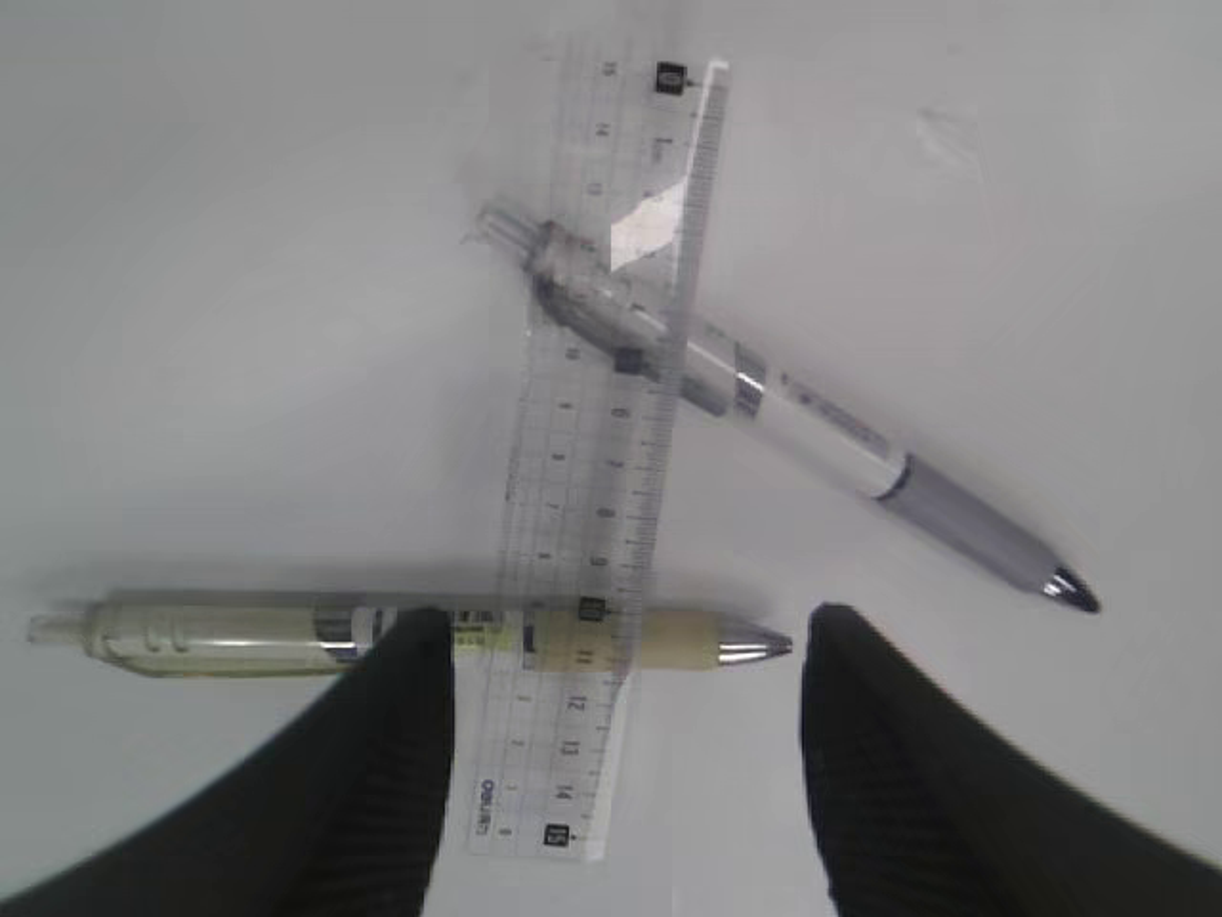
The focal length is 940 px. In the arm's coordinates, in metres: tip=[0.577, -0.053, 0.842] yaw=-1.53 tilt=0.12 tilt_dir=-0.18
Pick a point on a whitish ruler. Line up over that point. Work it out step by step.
Whitish ruler: at (602, 461)
Spot straight below the gripper: (617, 507)
Error right in the picture ≈ -0.003 m
Error up in the picture ≈ 0.009 m
Picture right, in the arm's axes = (cos(yaw), sin(yaw)) = (cos(-1.53), sin(-1.53)) = (0.041, -0.999)
Picture up, in the arm's axes = (-sin(yaw), cos(yaw)) = (0.999, 0.041)
Move = error right · picture right + error up · picture up = -0.003 · (0.041, -0.999) + 0.009 · (0.999, 0.041) = (0.009, 0.003) m
New position = tip + move = (0.577, -0.053) + (0.009, 0.003) = (0.586, -0.050) m
Length of the move = √(0.009² + 0.003²) = 0.009 m
Lined up already (within 0.02 m)? 0.009 < 0.02, so yes
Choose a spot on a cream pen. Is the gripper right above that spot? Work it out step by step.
Cream pen: at (231, 627)
Spot straight below the gripper: (617, 507)
Error right in the picture ≈ -0.074 m
Error up in the picture ≈ -0.022 m
Picture right, in the arm's axes = (cos(yaw), sin(yaw)) = (cos(-1.53), sin(-1.53)) = (0.041, -0.999)
Picture up, in the arm's axes = (-sin(yaw), cos(yaw)) = (0.999, 0.041)
Move = error right · picture right + error up · picture up = -0.074 · (0.041, -0.999) + (-0.022) · (0.999, 0.041) = (-0.025, 0.073) m
New position = tip + move = (0.577, -0.053) + (-0.025, 0.073) = (0.552, 0.020) m
Length of the move = √((-0.025)² + 0.073²) = 0.077 m
Lined up (within 0.02 m)? 0.077 ≥ 0.02, so no
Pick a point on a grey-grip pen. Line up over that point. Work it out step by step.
Grey-grip pen: at (821, 430)
Spot straight below the gripper: (617, 507)
Error right in the picture ≈ 0.040 m
Error up in the picture ≈ 0.015 m
Picture right, in the arm's axes = (cos(yaw), sin(yaw)) = (cos(-1.53), sin(-1.53)) = (0.041, -0.999)
Picture up, in the arm's axes = (-sin(yaw), cos(yaw)) = (0.999, 0.041)
Move = error right · picture right + error up · picture up = 0.040 · (0.041, -0.999) + 0.015 · (0.999, 0.041) = (0.017, -0.039) m
New position = tip + move = (0.577, -0.053) + (0.017, -0.039) = (0.594, -0.092) m
Length of the move = √(0.017² + (-0.039)²) = 0.043 m
Lined up already (within 0.02 m)? 0.043 ≥ 0.02, so no
